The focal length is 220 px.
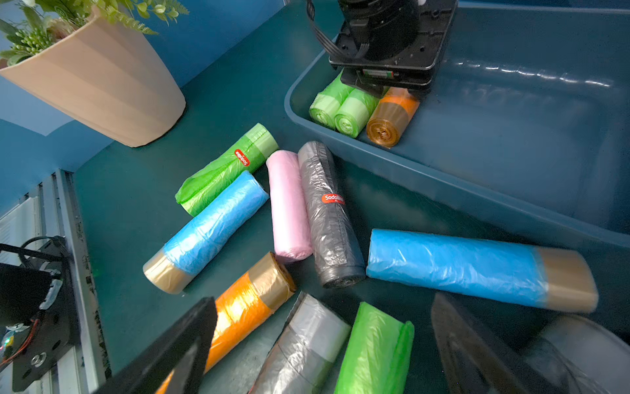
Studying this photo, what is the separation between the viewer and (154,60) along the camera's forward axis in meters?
0.413

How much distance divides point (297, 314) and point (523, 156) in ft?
0.941

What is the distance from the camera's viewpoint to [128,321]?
273 mm

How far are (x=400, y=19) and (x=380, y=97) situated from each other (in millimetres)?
111

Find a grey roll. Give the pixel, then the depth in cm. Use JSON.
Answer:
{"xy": [306, 347], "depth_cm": 17.2}

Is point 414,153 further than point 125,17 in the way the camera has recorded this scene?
No

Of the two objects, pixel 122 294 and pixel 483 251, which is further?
pixel 122 294

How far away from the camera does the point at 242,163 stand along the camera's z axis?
31.1 centimetres

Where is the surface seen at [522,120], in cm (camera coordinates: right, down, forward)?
(25.3, -7.6, 26.7)

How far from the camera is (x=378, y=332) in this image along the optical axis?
16.7cm

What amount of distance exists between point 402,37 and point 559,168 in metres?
0.212

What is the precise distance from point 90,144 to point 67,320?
38.4 cm

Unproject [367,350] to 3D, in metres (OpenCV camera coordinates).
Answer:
(0.040, 0.112, 0.165)

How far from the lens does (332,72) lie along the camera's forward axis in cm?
34.4

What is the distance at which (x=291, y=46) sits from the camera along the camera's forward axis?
0.520m

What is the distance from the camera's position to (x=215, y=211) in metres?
0.268

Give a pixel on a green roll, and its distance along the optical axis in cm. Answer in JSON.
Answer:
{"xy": [375, 347], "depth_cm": 16.4}

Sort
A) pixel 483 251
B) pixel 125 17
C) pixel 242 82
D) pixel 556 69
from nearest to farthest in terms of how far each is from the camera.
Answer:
pixel 483 251 < pixel 556 69 < pixel 125 17 < pixel 242 82

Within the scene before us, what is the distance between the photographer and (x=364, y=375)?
15.8 centimetres
